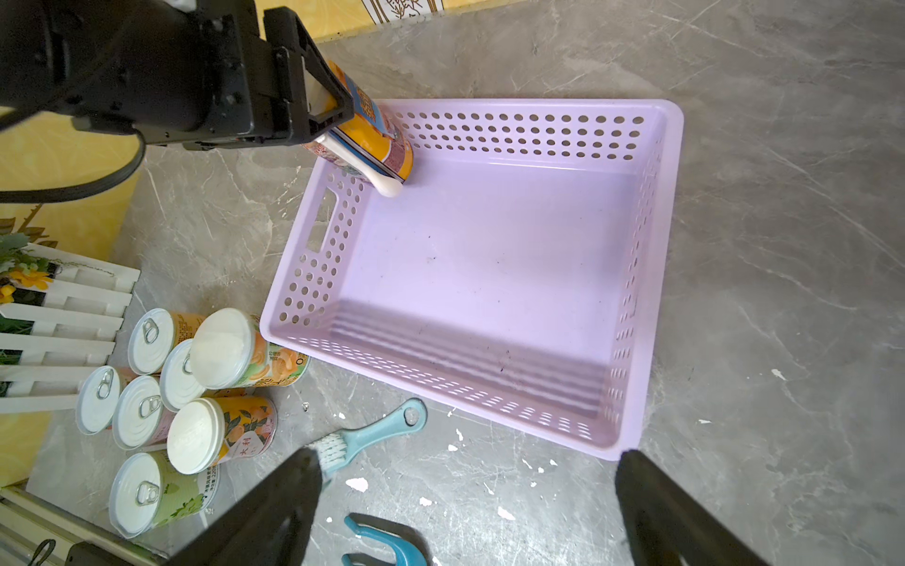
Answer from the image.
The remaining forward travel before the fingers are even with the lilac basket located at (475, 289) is 245mm.
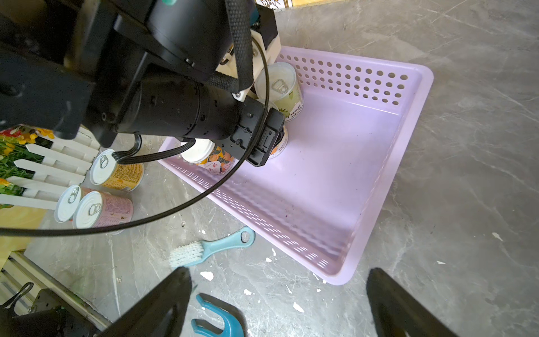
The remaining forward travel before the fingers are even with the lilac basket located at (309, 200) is 187mm.
